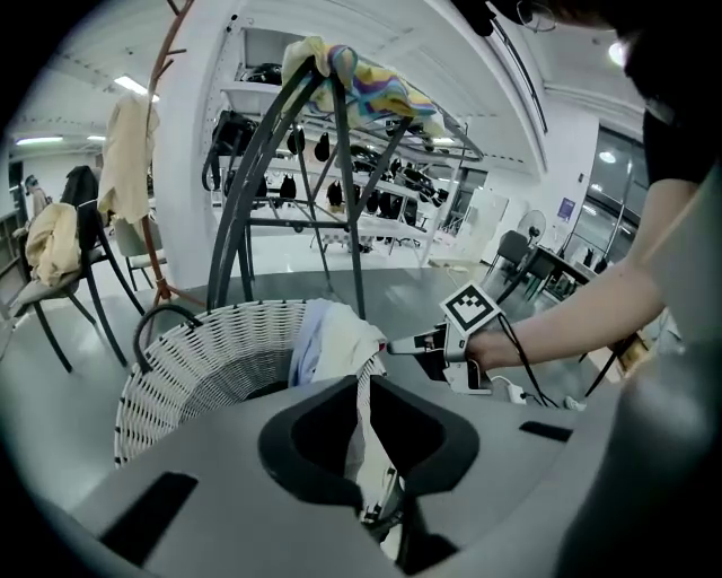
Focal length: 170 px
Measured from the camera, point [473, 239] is 3.9 m away.
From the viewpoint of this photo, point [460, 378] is 0.2 m away.
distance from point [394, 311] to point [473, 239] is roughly 4.1 m
